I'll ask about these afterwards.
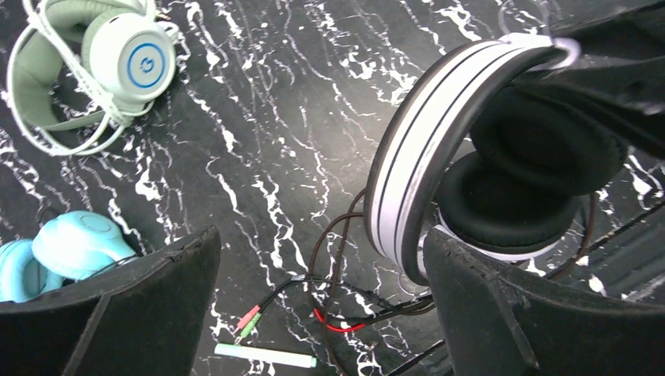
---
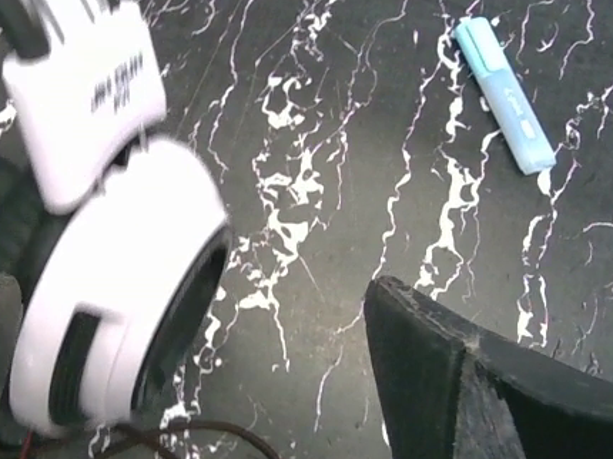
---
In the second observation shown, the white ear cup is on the left.
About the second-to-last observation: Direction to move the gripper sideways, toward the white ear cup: left.
